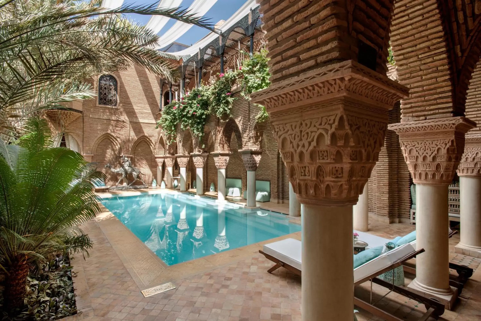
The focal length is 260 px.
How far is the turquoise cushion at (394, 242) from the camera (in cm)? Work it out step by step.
Endpoints: (385, 247), (402, 237)
Actual size: about 30.6 cm
Apparent size = sqrt((402 - 385)^2 + (247 - 237)^2) = 20 px
Depth = focal length * actual size / apparent size = 260 * 30.6 / 20 = 397.8 cm
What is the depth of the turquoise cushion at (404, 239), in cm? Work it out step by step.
Endpoints: (396, 245), (416, 233)
Actual size: about 38.7 cm
Apparent size = sqrt((416 - 396)^2 + (245 - 233)^2) = 23 px
Depth = focal length * actual size / apparent size = 260 * 38.7 / 23 = 437.5 cm
